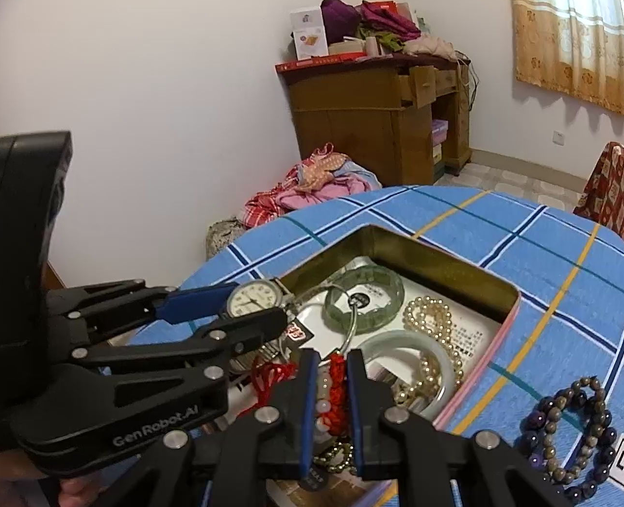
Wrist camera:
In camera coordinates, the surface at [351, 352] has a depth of 4.4 inches.
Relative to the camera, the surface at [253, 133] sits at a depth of 48.4 inches.
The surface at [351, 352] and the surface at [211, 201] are 46.8 inches apart.
